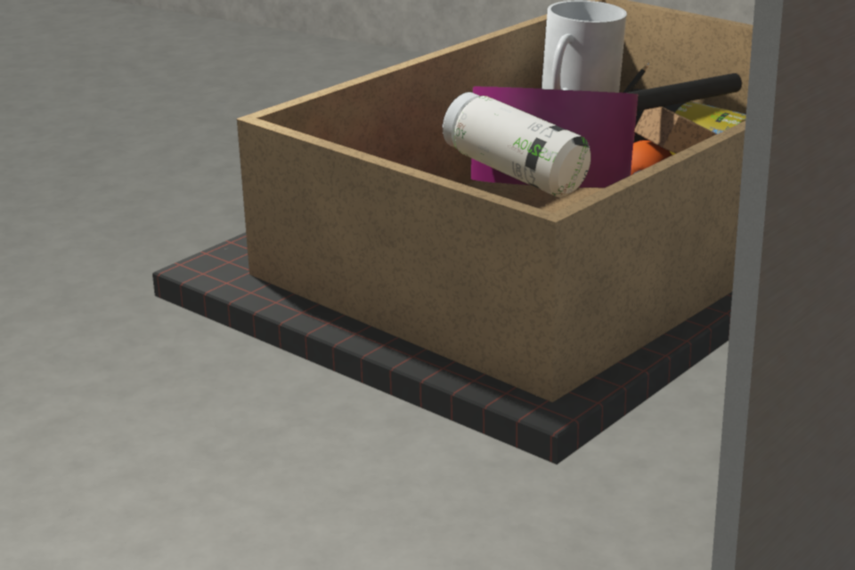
From the camera, how far is the mug at (x=583, y=46)? Round it. Reply in plain English.
Close to 1.6 m.
checking depth order, the surface at (x=418, y=45) or the surface at (x=552, y=210) nearer the camera? Reply in plain English.
Should be the surface at (x=552, y=210).
how far away is the box at (x=671, y=130) from the camera in this shot
Round it. Reply in plain English.
Somewhere near 1.6 m.
Depth comparison between the surface at (x=514, y=469) and the jar at (x=517, y=143): which is farther? Reply in plain English.
I think the surface at (x=514, y=469).
